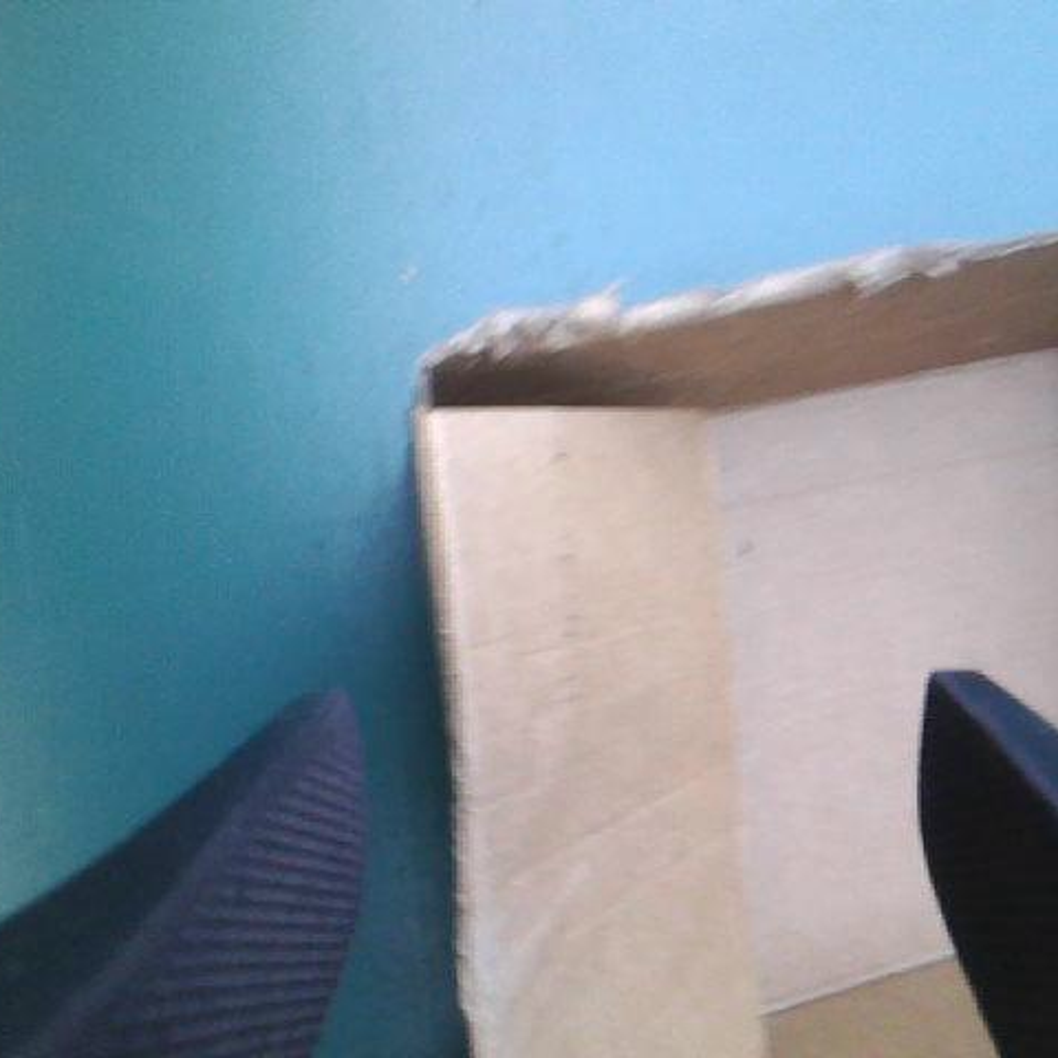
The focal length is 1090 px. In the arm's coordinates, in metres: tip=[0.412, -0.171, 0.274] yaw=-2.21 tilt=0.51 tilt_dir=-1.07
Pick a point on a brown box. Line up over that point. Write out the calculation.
Brown box: pixel (717, 814)
Where the gripper would land: (526, 683)
Error right in the image ≈ 0.053 m
Error up in the image ≈ -0.039 m
Image right, in the arm's axes = (cos(yaw), sin(yaw)) = (cos(-2.21), sin(-2.21)) = (-0.597, -0.803)
Image up, in the arm's axes = (-sin(yaw), cos(yaw)) = (0.803, -0.597)
Move = error right · image right + error up · image up = 0.053 · (-0.597, -0.803) + (-0.039) · (0.803, -0.597) = (-0.063, -0.019) m
Goal = tip + move = (0.412, -0.171) + (-0.063, -0.019) = (0.349, -0.190) m
Length of the move = √((-0.063)² + (-0.019)²) = 0.066 m
Already lined up (within 0.02 m)? 0.066 ≥ 0.02, so no
